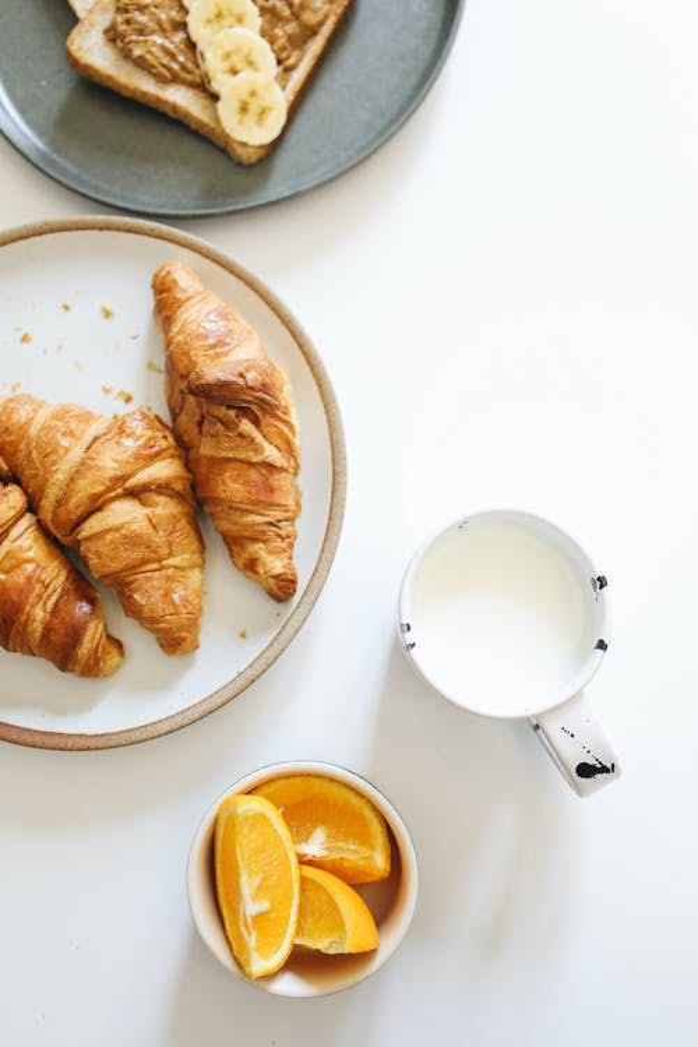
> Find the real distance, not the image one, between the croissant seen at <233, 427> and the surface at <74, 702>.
roughly 13.3cm
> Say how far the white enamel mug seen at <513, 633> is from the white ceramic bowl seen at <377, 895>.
Approximately 12.4cm.
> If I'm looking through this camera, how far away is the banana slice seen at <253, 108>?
Looks like 68.4cm.
